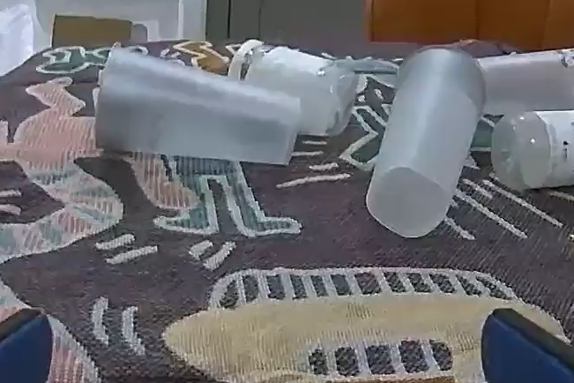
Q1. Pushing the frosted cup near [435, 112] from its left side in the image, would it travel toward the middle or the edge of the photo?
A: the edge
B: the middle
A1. A

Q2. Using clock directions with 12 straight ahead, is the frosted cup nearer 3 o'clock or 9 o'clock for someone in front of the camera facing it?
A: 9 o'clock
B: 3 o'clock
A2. A

